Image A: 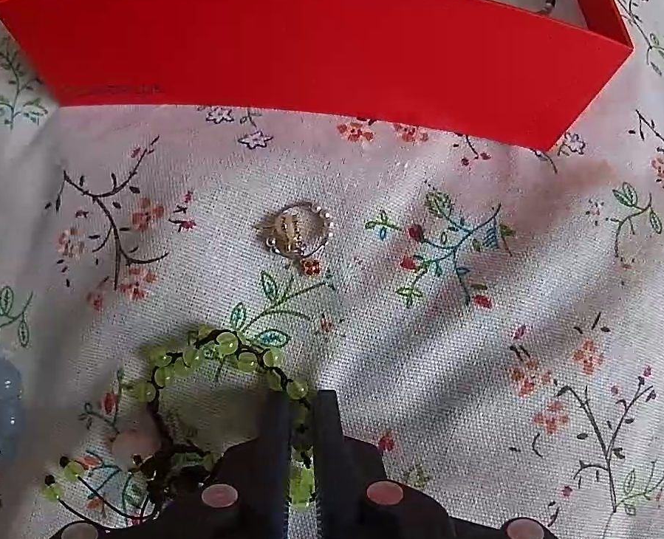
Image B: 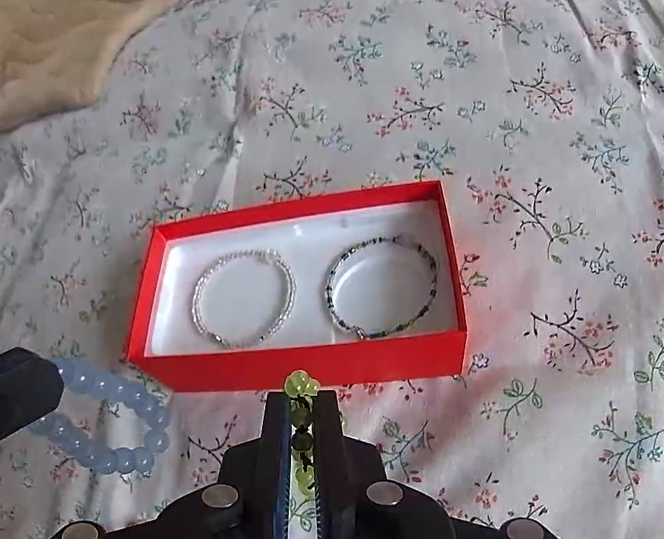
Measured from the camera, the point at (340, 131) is 35.4 centimeters away.
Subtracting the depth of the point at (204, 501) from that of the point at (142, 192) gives 29.7 centimeters.
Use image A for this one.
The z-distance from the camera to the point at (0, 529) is 9.5 centimeters.
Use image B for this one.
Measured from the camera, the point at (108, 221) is 36.6 centimeters away.
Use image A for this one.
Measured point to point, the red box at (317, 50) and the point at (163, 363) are 9.4 centimeters apart.
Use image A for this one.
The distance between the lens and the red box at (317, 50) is 11.2 centimeters.
